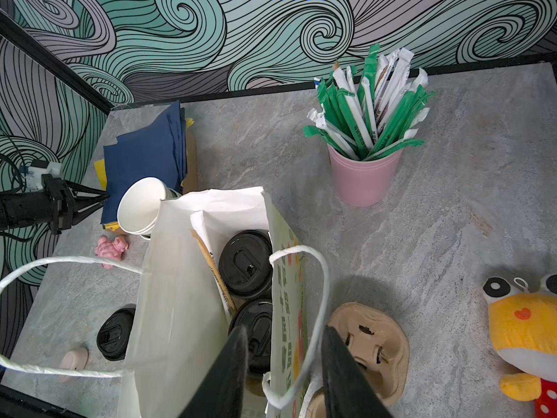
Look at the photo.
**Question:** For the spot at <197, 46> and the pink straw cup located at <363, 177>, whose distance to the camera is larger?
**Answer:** The spot at <197, 46> is further away.

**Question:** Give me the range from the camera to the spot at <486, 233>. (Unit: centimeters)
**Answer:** About 37.7 cm.

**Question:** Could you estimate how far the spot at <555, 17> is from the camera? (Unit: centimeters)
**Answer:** The depth is 40.6 cm.

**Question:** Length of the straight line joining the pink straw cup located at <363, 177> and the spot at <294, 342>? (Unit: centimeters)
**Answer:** Looks like 22.5 cm.

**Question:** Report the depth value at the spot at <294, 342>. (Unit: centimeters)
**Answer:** The spot at <294, 342> sits about 24.0 cm away.

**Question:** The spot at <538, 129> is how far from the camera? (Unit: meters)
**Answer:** It's 0.402 m away.

